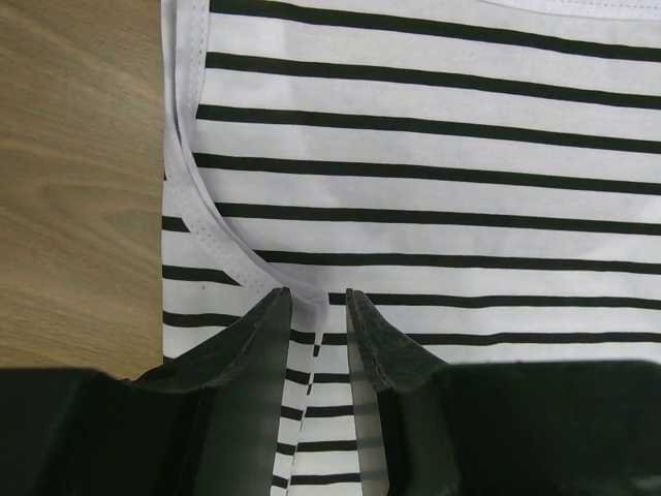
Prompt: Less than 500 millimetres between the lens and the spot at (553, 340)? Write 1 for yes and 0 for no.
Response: 1

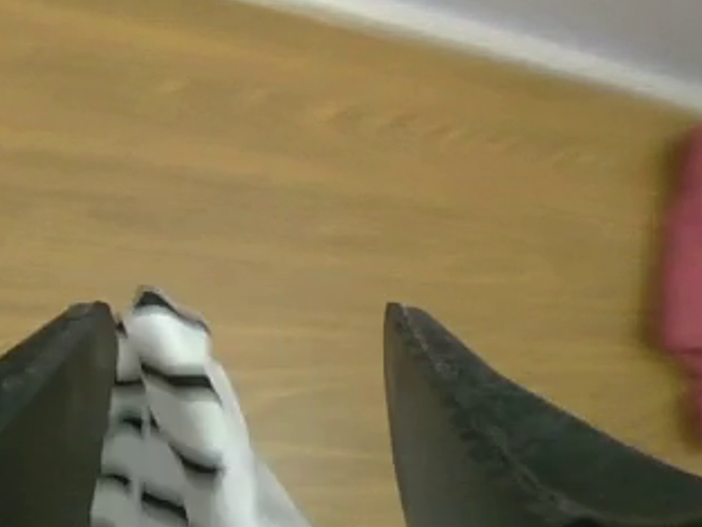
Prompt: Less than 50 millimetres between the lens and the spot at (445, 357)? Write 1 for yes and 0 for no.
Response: 0

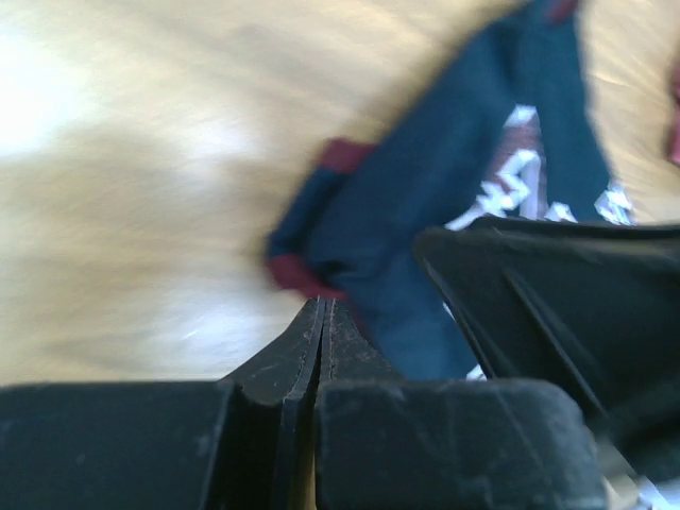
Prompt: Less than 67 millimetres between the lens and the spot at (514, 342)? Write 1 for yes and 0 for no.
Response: 0

